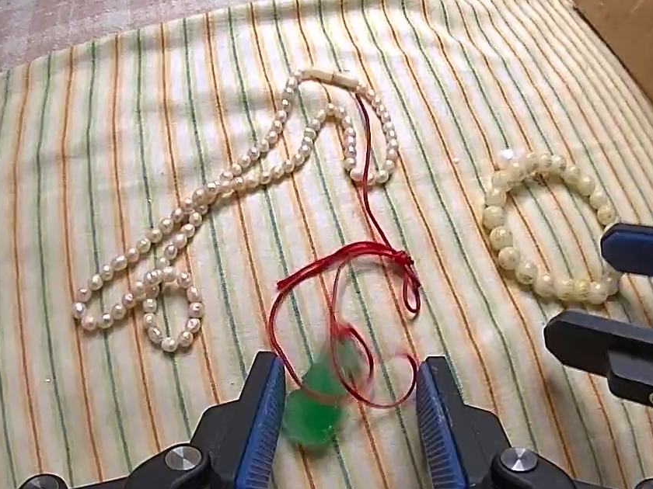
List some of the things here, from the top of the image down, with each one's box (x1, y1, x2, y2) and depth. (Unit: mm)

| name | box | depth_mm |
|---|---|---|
| pearl necklace | [72, 68, 398, 354] | 132 |
| pearl necklace | [480, 150, 619, 305] | 160 |
| green jade pendant | [282, 338, 364, 449] | 120 |

